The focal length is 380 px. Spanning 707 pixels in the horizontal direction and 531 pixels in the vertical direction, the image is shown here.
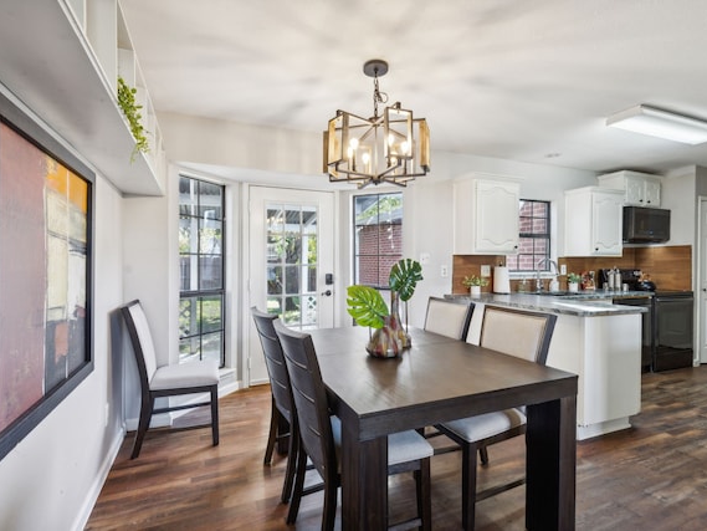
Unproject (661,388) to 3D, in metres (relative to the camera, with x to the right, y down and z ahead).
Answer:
(3.06, 1.22, 3.77)

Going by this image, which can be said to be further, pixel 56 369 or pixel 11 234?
pixel 56 369

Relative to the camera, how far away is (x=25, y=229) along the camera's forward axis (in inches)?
47.5

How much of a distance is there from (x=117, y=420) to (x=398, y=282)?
6.95 feet

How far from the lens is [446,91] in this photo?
8.66ft

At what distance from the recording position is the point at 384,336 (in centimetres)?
202

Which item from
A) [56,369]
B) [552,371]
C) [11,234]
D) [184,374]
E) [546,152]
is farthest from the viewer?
[546,152]

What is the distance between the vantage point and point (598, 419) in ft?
8.77

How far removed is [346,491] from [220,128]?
2.88m

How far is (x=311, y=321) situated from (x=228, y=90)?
234 centimetres

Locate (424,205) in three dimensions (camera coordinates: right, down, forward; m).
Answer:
(0.75, -0.63, 4.03)

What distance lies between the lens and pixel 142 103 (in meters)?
2.02

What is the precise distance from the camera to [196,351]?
339cm

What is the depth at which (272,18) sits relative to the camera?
184 centimetres

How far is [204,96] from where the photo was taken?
2726 millimetres

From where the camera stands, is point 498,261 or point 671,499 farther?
point 498,261

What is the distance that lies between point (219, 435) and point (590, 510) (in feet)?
7.38

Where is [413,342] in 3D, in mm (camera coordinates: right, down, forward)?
(371, 479, 2375)

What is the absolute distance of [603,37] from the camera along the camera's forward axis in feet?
6.58

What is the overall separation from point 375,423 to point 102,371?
1801 mm

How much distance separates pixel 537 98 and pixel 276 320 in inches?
96.6

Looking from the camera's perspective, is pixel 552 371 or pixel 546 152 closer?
pixel 552 371

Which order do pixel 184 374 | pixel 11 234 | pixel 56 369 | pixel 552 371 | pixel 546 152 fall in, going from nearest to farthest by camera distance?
pixel 11 234, pixel 56 369, pixel 552 371, pixel 184 374, pixel 546 152
